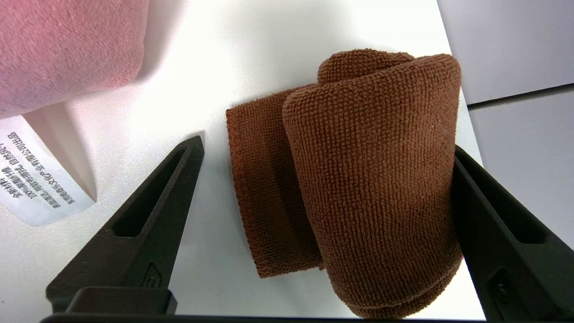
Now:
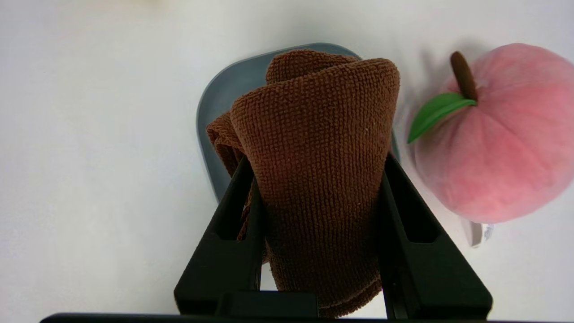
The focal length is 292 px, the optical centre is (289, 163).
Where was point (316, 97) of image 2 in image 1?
moved
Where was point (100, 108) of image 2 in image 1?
out of view
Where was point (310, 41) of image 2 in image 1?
out of view
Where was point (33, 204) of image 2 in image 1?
out of view
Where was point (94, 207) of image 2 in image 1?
out of view
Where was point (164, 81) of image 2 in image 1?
out of view
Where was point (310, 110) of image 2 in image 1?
moved
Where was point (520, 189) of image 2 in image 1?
out of view
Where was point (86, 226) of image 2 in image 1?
out of view
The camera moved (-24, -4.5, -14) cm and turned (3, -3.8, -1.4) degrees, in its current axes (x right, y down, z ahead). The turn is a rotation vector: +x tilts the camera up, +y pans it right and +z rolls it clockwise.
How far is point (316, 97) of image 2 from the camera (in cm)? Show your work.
Same point in image 1: it moved, so can't triangulate
Depth by eye: about 7.5 cm
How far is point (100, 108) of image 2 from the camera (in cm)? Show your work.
Same point in image 1: out of view, so can't triangulate
Depth by eye: about 19.5 cm
